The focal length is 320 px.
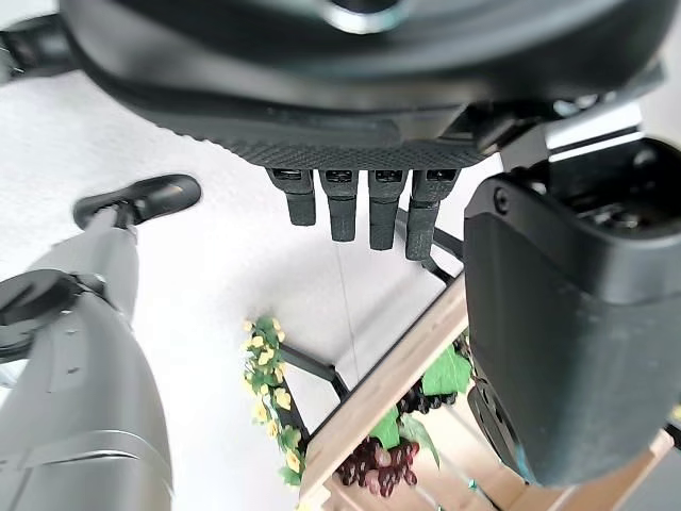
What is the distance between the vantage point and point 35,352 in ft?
0.66

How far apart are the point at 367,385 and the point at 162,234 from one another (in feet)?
1.49

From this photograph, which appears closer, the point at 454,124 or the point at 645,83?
the point at 645,83

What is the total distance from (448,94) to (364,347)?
0.96 metres

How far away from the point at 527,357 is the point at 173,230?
65.2 cm

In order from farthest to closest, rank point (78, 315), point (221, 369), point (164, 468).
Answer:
point (221, 369) → point (78, 315) → point (164, 468)

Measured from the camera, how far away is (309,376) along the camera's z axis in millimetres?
898

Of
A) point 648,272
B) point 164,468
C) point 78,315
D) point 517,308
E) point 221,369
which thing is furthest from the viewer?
point 221,369

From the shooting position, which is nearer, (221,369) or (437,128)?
(437,128)

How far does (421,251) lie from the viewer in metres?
0.17

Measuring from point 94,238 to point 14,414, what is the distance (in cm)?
27.1

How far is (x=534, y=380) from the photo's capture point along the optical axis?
0.07 meters

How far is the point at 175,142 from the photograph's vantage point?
53.9 cm

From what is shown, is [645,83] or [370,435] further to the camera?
[370,435]

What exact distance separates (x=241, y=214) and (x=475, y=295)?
61.9 cm

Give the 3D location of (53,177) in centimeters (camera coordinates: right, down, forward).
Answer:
(-46.5, -13.6, 48.5)

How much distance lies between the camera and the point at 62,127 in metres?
0.47

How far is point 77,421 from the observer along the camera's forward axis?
16.0 cm

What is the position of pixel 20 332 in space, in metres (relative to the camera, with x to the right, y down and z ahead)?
(-0.227, 0.044, 0.212)

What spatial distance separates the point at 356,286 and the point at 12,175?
66.3 centimetres

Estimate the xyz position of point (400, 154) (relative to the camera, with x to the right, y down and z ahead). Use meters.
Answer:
(0.011, -0.030, 0.087)

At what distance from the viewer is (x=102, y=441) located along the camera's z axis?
155 mm

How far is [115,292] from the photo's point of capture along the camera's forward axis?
297mm
